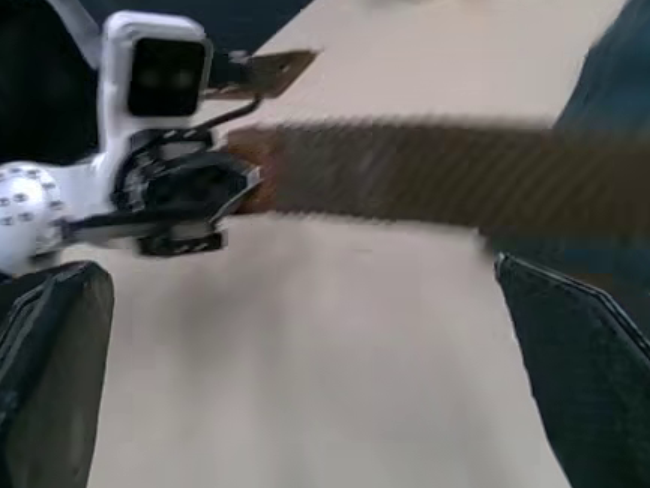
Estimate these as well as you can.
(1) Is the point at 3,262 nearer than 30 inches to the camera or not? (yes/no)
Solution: Yes.
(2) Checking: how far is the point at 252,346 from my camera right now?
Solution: Estimated at 13.9 inches.
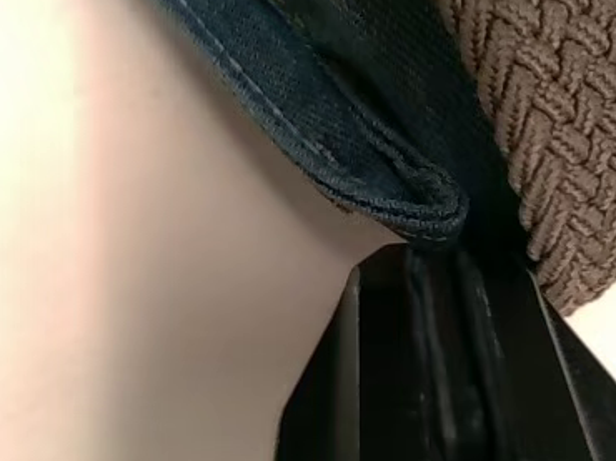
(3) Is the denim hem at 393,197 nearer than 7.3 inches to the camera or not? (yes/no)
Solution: Yes.
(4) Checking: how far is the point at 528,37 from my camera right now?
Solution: Estimated at 2.7 inches.
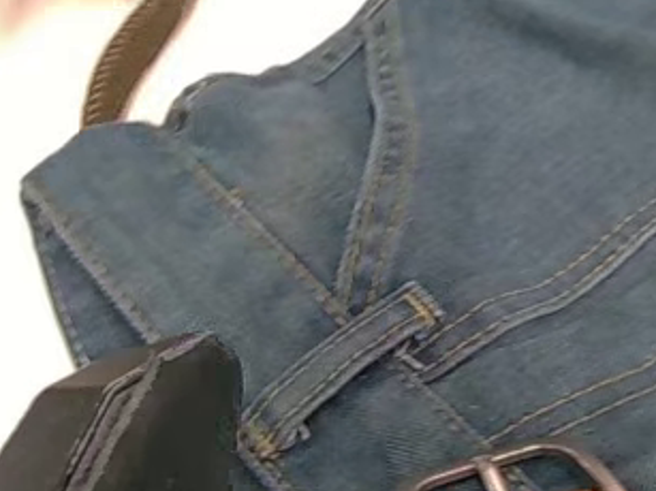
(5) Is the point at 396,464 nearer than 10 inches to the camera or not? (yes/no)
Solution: Yes.
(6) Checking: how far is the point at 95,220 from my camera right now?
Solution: Estimated at 10.1 inches.
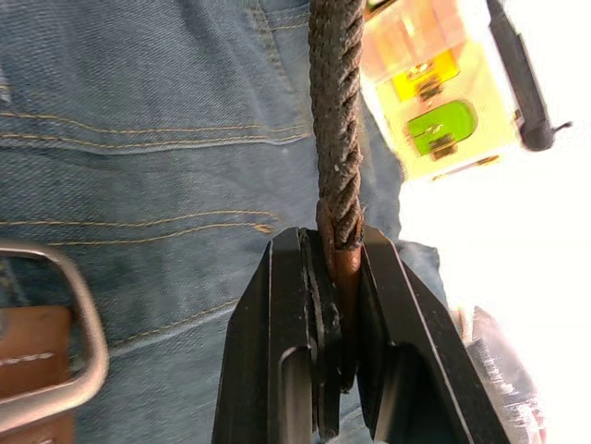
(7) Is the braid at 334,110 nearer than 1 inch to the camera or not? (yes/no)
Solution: No.
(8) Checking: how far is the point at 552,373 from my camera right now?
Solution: Estimated at 18.8 inches.
